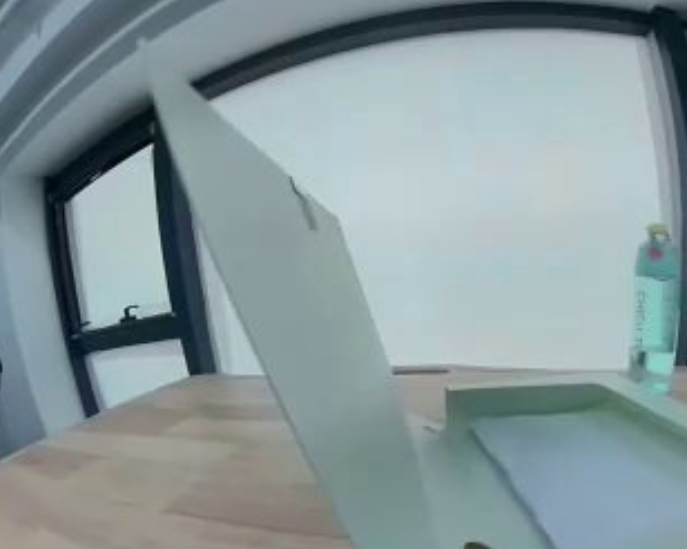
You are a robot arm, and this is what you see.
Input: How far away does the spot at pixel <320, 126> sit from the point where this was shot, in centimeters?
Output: 116.1 centimeters
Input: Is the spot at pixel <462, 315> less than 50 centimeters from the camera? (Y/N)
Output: N
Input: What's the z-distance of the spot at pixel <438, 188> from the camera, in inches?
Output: 40.3 inches
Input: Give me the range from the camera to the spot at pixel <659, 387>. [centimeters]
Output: 39.2 centimeters
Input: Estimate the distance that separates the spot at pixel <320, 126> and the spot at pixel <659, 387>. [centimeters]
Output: 115.8 centimeters
